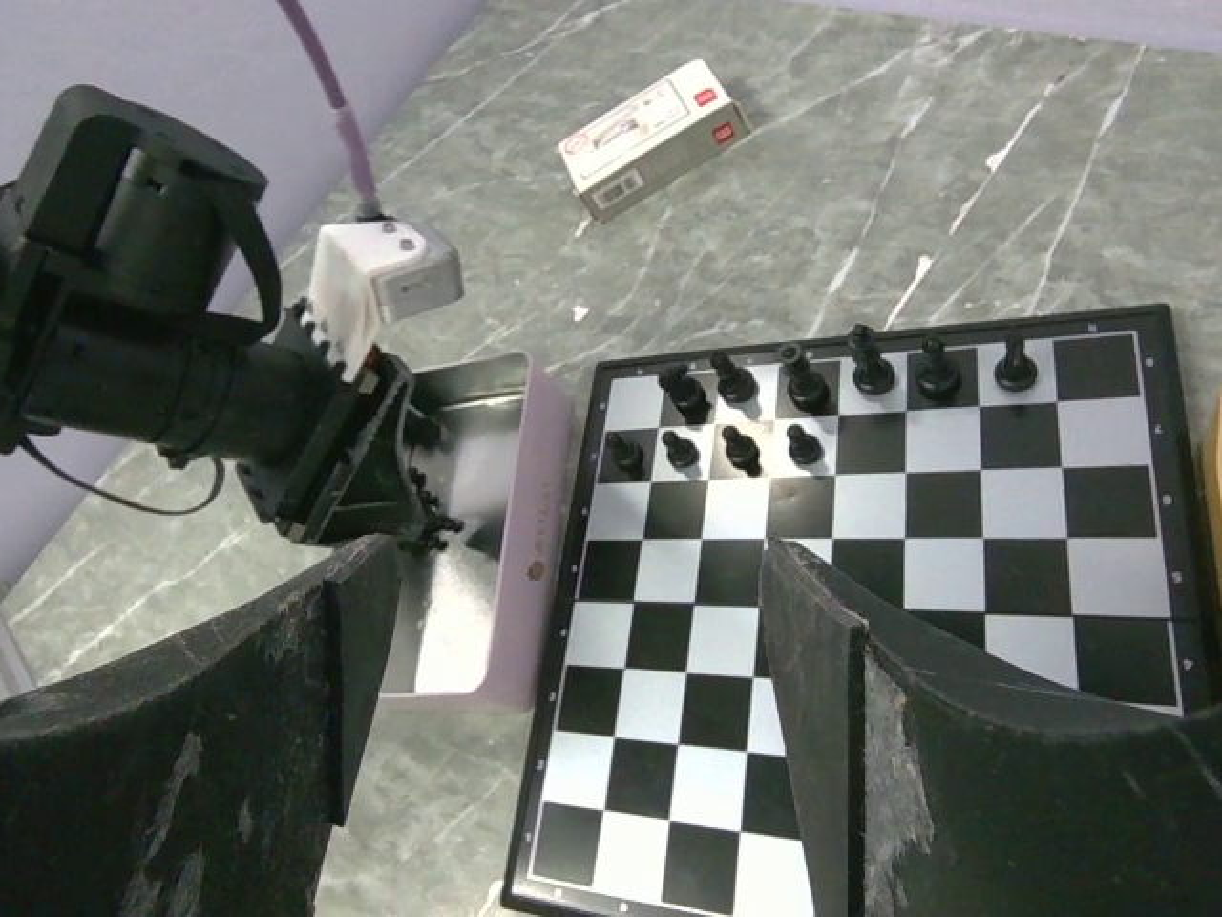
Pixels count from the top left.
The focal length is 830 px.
Operator: Looking at the picture, what's the actual width of the box at (676, 125)?
Robot: Approximately 6.0 centimetres.
Operator: Can u tell how long the box at (676, 125) is
Robot: Approximately 11.0 centimetres.
Operator: camera to the box at (676, 125) distance pls
Robot: Approximately 51.5 centimetres.
Operator: Depth of the board from the viewer?
Robot: Approximately 35.3 centimetres.
